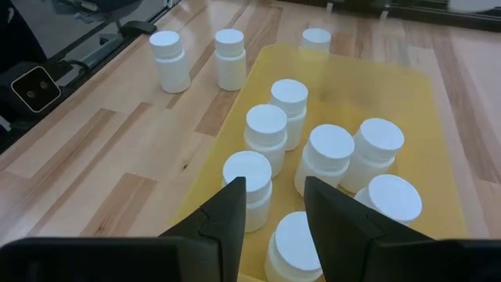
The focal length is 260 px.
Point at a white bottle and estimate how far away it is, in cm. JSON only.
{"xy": [171, 61], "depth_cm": 30.9}
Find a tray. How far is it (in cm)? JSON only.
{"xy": [361, 89], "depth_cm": 31.3}
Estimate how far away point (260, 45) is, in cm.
42.7
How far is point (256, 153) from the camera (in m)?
0.193
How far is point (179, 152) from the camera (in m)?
0.282
